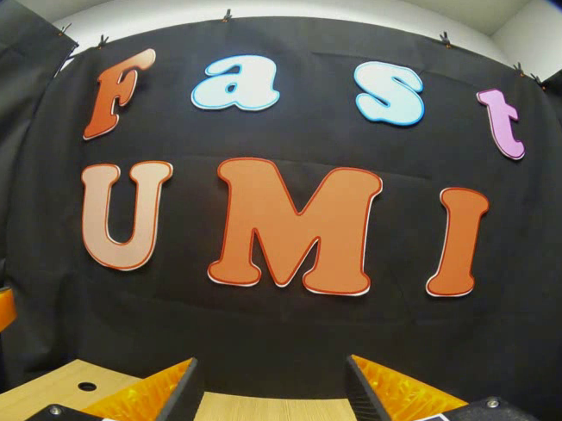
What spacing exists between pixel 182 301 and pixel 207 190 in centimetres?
28.3

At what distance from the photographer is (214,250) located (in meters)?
0.558

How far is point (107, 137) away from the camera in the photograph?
59.0 cm

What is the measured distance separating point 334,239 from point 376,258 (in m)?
0.104

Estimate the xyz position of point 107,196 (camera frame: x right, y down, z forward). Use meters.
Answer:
(-0.419, -0.051, 0.574)

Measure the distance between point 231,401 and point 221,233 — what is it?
44.7 cm

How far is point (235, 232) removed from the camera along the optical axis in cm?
54.8

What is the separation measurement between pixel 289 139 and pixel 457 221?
434 millimetres

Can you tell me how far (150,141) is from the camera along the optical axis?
58.8cm

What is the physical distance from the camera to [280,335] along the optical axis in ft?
1.758

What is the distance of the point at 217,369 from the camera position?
0.530 meters

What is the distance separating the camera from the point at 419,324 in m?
0.529

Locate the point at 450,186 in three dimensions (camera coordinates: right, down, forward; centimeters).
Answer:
(39.4, -7.6, 55.6)

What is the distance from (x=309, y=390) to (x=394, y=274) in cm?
37.4

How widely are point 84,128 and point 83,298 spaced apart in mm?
542

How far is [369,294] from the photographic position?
1.757 feet

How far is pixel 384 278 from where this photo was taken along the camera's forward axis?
0.539 meters

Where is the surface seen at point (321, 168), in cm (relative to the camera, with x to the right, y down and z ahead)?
(8.5, -10.1, 56.3)
